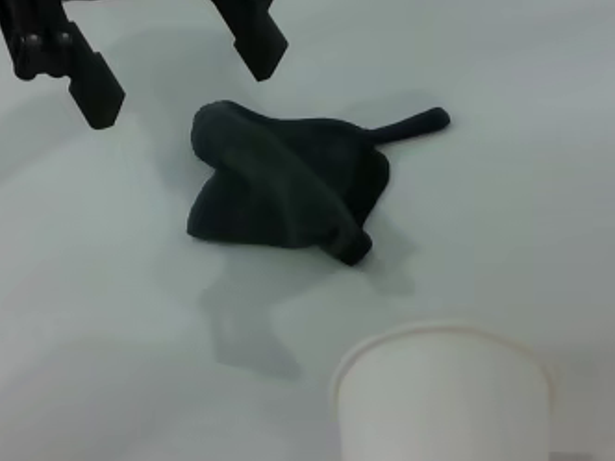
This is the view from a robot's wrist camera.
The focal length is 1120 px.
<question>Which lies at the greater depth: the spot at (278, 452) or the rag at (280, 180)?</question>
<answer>the rag at (280, 180)</answer>
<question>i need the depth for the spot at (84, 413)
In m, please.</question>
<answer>0.435m</answer>
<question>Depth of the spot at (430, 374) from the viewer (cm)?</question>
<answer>34.2cm</answer>
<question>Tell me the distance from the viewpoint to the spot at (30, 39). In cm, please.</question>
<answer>38.1cm</answer>
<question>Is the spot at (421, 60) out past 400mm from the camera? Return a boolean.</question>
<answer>true</answer>
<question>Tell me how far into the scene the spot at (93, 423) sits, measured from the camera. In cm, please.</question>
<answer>43.0cm</answer>
